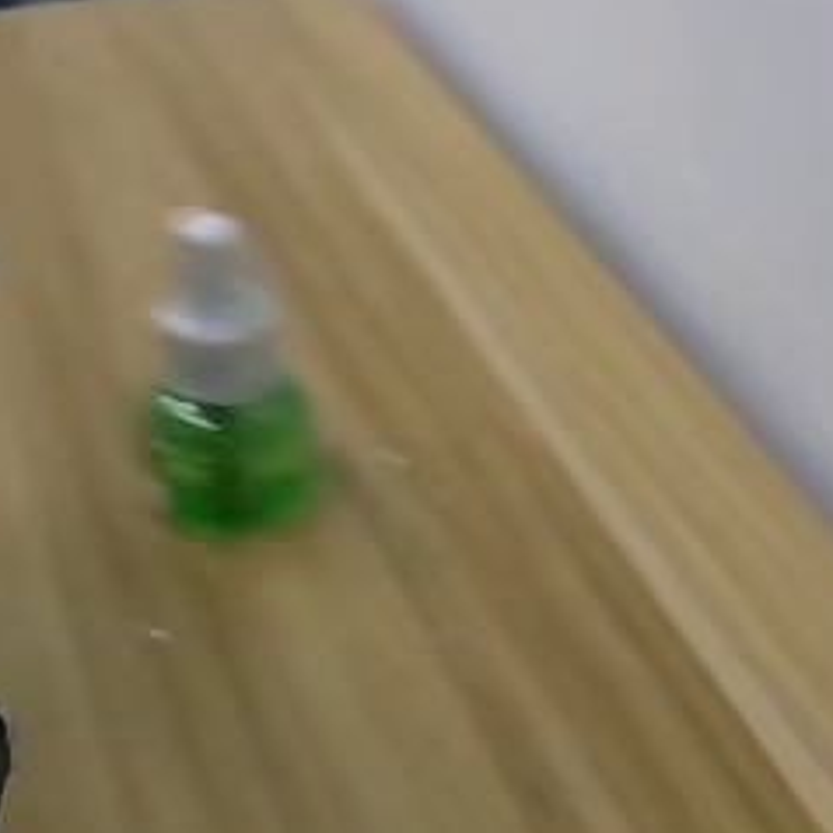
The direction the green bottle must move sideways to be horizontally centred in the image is right.
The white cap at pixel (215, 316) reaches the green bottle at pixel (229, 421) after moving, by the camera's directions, 0 centimeters to the right, 2 centimeters down and 2 centimeters forward.
